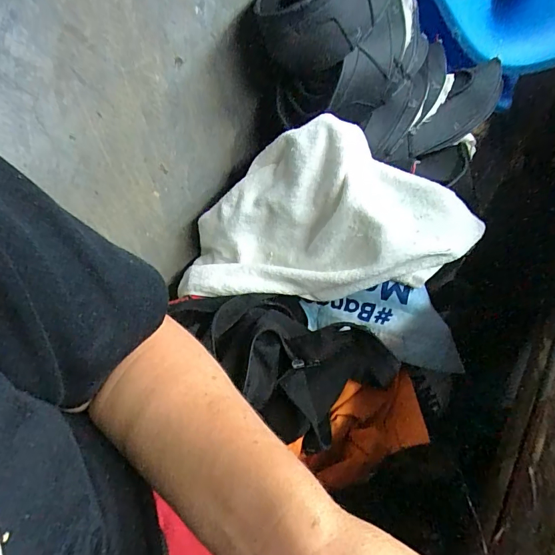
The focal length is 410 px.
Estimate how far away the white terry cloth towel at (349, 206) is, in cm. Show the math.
Opposite edges: (198, 220), (485, 228)
Physical size ≈ 36.3 cm
Apparent size = √((485 - 198)² + (228 - 220)²) = 287 px
Distance = focal length · physical size / apparent size = 410 · 36.3 / 287 = 51.9 cm
